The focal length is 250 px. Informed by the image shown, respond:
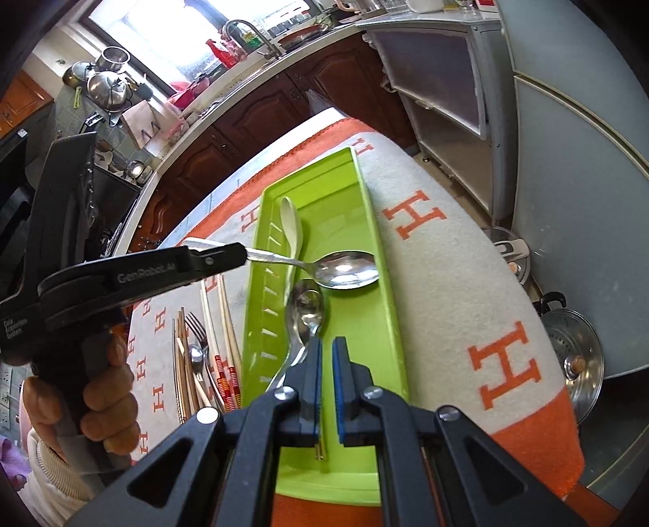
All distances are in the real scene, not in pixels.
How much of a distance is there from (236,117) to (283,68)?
28.3 cm

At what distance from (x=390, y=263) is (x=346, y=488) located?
0.175 m

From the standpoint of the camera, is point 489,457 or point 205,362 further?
point 205,362

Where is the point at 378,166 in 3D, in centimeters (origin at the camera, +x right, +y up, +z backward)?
(6.2, 13.3, -26.4)

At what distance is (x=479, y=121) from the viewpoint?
42.3cm

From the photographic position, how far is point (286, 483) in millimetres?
129

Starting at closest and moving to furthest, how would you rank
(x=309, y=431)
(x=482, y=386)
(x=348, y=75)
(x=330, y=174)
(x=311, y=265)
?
(x=309, y=431), (x=482, y=386), (x=311, y=265), (x=330, y=174), (x=348, y=75)

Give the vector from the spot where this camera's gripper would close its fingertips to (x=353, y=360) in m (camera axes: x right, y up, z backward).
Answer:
(0.020, -0.025, -0.052)

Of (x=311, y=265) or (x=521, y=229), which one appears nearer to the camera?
(x=311, y=265)

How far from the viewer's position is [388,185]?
0.243m

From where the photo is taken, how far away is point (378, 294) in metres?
0.195

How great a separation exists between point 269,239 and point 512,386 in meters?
0.252

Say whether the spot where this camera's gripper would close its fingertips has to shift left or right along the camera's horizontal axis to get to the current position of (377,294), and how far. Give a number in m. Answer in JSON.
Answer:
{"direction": "right", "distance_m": 0.040}

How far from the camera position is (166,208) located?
0.883 metres

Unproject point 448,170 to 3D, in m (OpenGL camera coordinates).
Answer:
(0.505, 0.450, -0.856)

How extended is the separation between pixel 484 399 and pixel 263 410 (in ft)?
0.452

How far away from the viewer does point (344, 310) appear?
20.4 cm

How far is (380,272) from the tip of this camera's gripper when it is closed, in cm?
5.7

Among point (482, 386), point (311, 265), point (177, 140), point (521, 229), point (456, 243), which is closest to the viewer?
point (482, 386)

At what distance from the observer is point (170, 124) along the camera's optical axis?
101.8 cm

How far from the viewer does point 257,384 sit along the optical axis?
0.175 metres

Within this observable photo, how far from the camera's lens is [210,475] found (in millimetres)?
48

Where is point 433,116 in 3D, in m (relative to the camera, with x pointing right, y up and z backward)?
(0.394, 0.595, -0.694)

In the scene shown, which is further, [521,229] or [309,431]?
[521,229]

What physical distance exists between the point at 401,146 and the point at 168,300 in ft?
3.869

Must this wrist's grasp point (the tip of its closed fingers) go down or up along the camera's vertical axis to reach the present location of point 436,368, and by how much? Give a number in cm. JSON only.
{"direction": "down", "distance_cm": 2.4}

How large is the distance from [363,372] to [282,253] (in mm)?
188
